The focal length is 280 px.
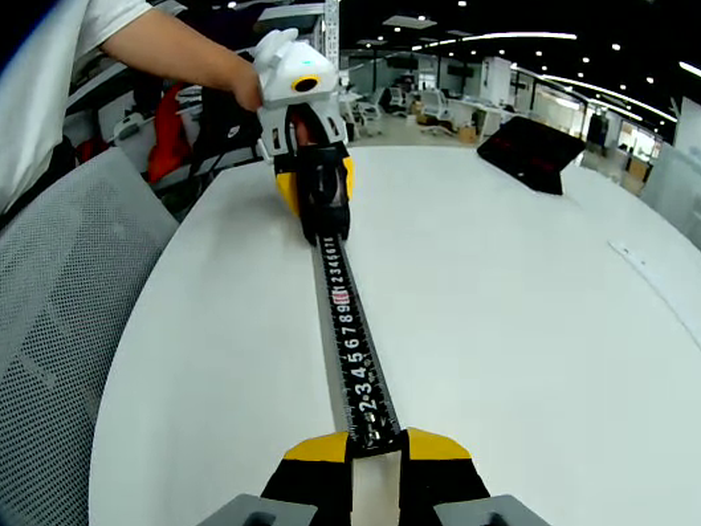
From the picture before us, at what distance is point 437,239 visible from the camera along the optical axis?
26.5 cm

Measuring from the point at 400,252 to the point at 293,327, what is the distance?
0.119 meters

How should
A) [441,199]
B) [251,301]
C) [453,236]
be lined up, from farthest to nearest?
1. [441,199]
2. [453,236]
3. [251,301]

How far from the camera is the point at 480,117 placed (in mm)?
3729

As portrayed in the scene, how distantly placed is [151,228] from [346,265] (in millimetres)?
286

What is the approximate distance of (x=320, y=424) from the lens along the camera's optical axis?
0.128m

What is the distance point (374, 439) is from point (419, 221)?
0.235m

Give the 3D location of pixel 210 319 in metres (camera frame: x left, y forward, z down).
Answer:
(0.109, 0.193, 0.041)

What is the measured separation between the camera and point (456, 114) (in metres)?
3.926

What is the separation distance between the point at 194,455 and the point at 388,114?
5.445 meters

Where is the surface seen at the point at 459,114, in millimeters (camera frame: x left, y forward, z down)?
(-1698, 3906, -2493)

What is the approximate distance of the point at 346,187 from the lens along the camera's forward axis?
0.259m

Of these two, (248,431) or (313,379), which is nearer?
(248,431)

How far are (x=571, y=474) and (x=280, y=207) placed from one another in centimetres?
38.3

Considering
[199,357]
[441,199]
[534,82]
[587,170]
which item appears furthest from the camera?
[534,82]

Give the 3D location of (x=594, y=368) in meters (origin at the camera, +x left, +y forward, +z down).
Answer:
(-0.173, 0.133, 0.071)

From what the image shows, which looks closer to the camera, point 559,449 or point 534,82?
point 559,449

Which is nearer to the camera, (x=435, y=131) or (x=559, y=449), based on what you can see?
(x=559, y=449)

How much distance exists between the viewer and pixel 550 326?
169 millimetres

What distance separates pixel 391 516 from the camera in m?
0.086

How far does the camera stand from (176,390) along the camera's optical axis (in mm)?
143

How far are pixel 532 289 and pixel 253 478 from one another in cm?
24.3

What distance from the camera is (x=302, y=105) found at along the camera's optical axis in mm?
271
